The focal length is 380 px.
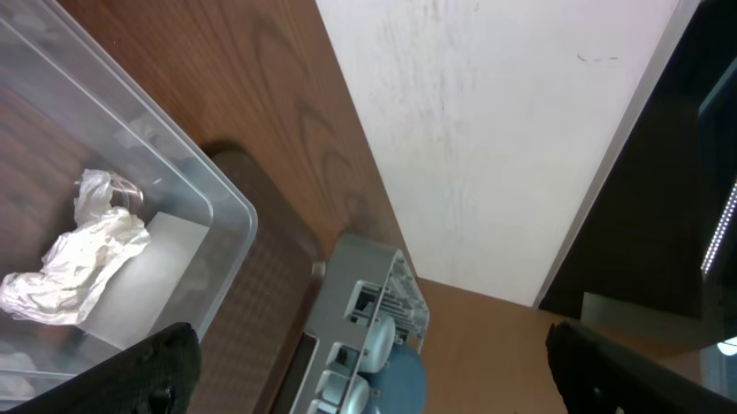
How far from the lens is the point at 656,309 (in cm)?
95.3

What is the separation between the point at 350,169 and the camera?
0.610 m

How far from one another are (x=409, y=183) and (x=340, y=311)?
29.1 centimetres

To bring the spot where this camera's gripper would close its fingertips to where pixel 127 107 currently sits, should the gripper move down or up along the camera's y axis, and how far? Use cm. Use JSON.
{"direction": "up", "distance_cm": 8.2}

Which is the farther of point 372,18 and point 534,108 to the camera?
point 534,108

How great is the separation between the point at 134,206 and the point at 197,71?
12.3 cm

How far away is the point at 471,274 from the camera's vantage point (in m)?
1.047

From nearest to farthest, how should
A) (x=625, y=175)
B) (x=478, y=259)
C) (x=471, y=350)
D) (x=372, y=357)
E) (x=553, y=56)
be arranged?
(x=553, y=56) < (x=625, y=175) < (x=372, y=357) < (x=478, y=259) < (x=471, y=350)

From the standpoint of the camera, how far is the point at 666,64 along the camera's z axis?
0.371 meters

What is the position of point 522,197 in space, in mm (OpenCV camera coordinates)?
(260, -19, 644)

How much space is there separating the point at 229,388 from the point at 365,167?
395 millimetres

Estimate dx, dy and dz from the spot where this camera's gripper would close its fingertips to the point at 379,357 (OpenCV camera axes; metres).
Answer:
(0.015, 0.220, 0.541)

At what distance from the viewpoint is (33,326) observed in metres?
0.229

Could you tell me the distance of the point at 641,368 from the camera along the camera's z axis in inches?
2.62

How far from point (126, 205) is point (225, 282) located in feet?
0.284

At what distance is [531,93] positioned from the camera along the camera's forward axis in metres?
0.450

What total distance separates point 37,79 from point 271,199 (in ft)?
0.794

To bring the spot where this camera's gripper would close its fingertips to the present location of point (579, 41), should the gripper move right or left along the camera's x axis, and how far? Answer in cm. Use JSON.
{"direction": "right", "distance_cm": 21.2}

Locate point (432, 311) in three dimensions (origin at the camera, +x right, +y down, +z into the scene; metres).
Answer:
(0.190, 0.321, 1.165)

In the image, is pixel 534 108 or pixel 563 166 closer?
pixel 534 108

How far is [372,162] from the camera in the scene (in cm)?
68.6

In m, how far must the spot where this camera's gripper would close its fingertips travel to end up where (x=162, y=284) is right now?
0.206

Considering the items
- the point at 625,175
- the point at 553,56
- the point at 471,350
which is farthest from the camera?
the point at 471,350

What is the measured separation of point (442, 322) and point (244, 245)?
0.992 meters

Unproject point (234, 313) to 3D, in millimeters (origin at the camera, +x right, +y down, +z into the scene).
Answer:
(-150, 116, 410)

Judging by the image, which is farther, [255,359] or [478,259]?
[478,259]

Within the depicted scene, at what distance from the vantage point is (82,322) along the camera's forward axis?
24.1cm
